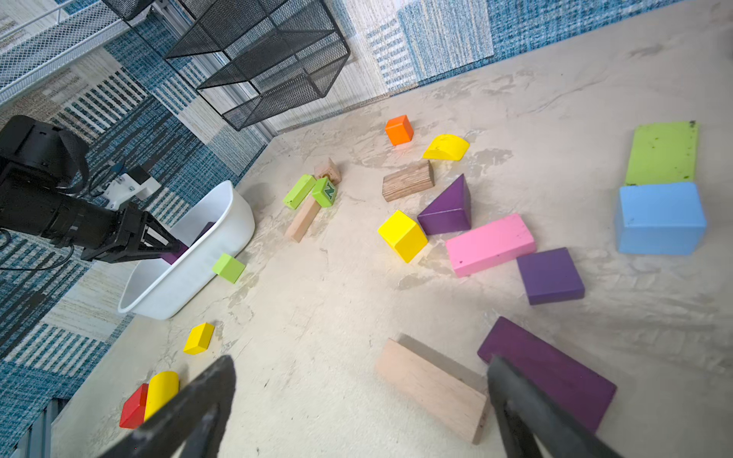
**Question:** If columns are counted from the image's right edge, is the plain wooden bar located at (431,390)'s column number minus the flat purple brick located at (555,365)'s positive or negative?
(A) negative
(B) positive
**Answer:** B

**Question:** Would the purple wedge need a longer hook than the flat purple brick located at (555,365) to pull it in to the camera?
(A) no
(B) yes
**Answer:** B

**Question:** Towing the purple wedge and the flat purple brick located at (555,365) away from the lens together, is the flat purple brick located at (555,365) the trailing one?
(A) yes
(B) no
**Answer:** A

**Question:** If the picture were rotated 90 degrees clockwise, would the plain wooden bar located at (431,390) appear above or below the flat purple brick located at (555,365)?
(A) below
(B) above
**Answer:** B

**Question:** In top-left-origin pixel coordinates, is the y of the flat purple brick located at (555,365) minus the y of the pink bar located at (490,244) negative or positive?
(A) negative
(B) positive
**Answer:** B

